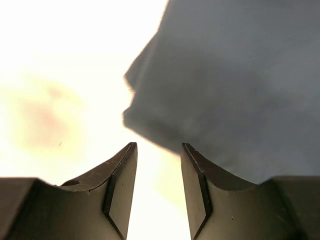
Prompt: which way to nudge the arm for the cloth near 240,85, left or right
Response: right

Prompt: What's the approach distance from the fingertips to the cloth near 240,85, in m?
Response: about 0.039 m

